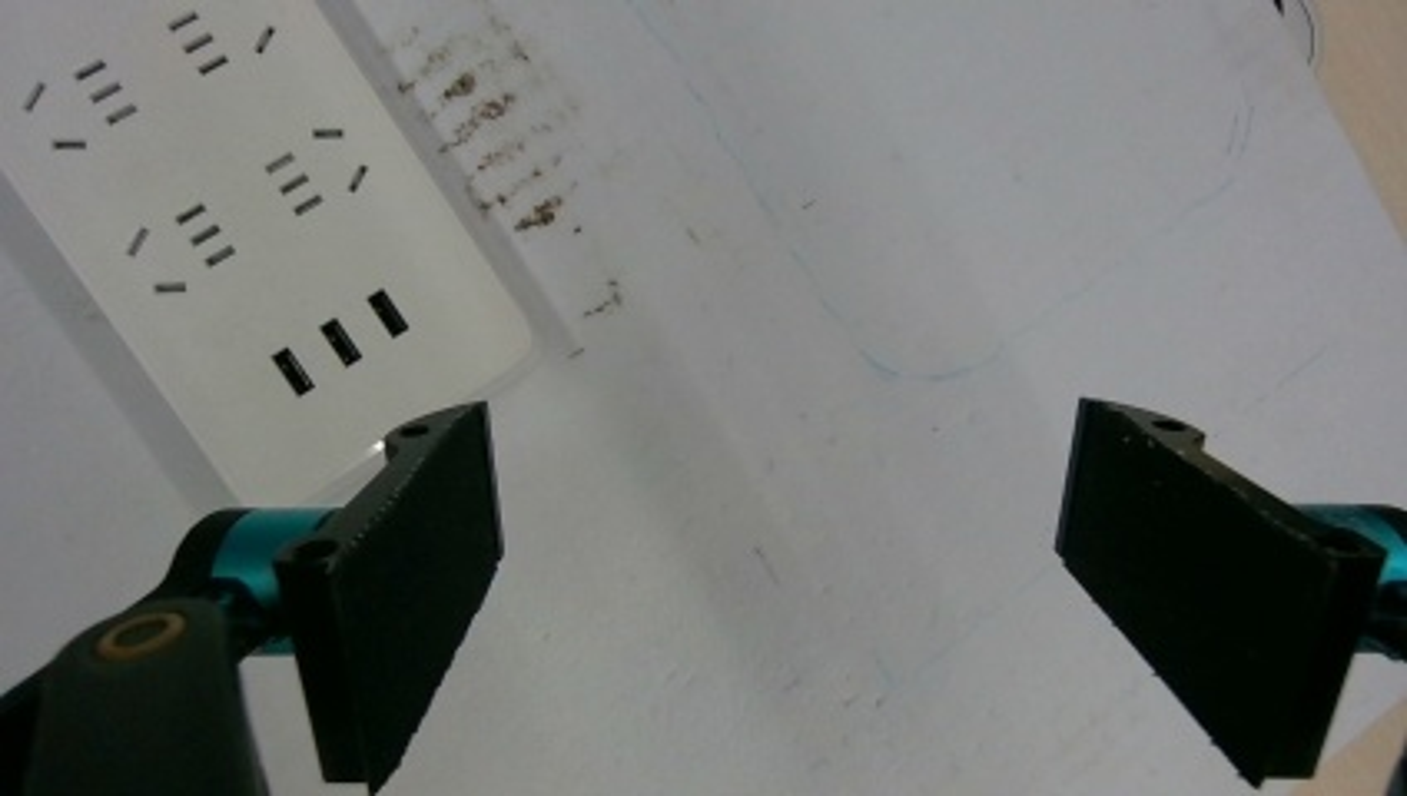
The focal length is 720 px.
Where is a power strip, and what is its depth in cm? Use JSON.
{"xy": [214, 164], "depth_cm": 18.2}
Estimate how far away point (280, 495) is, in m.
0.18
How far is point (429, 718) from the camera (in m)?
0.21
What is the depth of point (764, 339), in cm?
22.9
